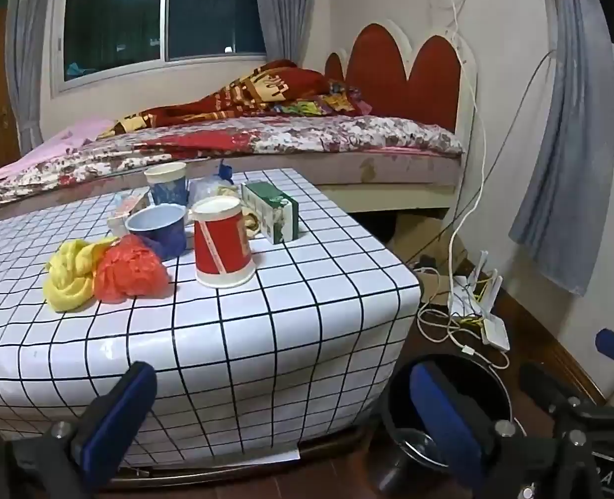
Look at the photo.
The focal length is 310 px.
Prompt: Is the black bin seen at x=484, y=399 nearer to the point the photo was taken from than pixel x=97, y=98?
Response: yes

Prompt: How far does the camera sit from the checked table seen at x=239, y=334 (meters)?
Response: Estimated at 0.26 meters.

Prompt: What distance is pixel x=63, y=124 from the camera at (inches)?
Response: Somewhere near 61 inches.

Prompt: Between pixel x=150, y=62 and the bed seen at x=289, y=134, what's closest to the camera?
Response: Should be the bed seen at x=289, y=134.

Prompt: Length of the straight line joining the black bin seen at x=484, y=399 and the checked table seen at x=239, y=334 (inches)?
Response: About 19 inches apart.

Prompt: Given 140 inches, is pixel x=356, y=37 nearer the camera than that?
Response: yes

